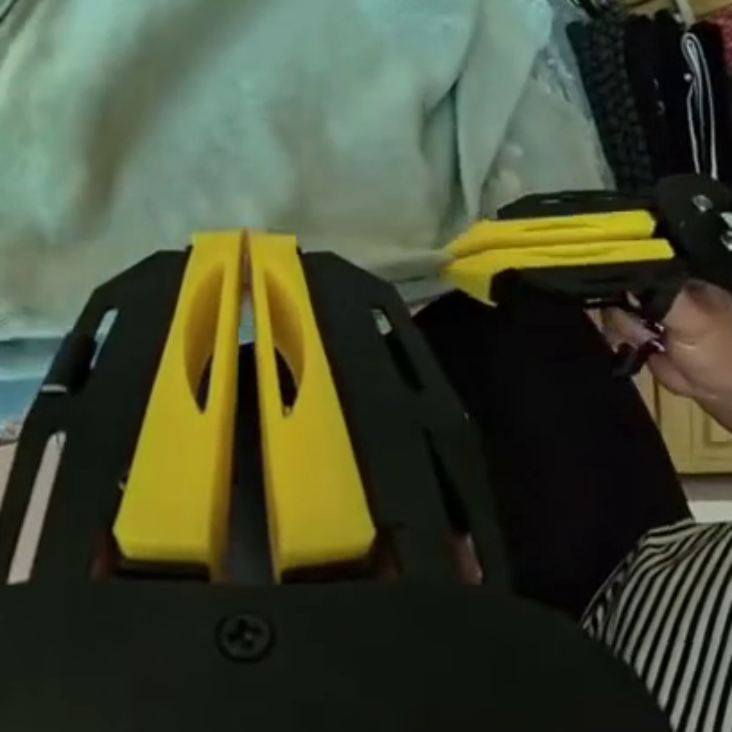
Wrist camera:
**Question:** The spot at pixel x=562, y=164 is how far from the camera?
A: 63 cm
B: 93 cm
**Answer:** B

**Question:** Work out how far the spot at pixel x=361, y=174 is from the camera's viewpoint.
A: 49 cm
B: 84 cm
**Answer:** A

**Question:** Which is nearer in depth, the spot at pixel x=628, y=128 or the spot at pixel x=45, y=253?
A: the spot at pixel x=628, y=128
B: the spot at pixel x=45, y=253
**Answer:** B

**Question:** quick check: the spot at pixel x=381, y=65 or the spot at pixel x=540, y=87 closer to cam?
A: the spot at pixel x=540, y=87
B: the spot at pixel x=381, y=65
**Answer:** B

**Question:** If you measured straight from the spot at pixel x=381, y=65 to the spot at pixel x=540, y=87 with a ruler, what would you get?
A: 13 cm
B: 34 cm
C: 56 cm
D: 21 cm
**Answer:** C

